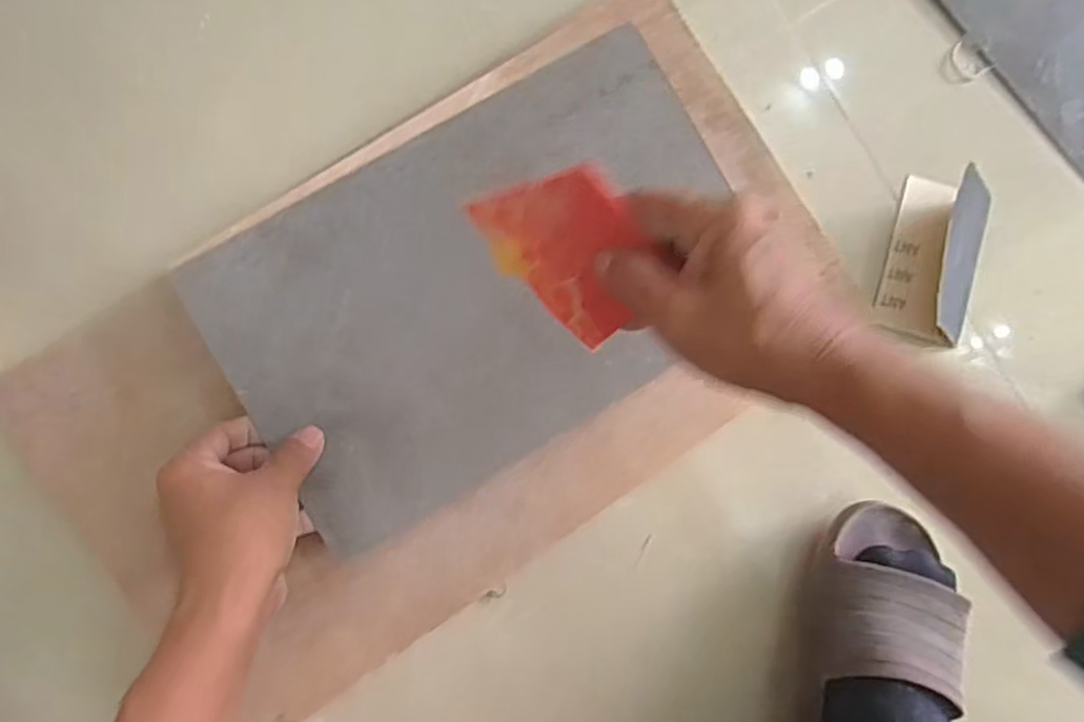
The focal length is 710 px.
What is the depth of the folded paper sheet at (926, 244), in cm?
50.2
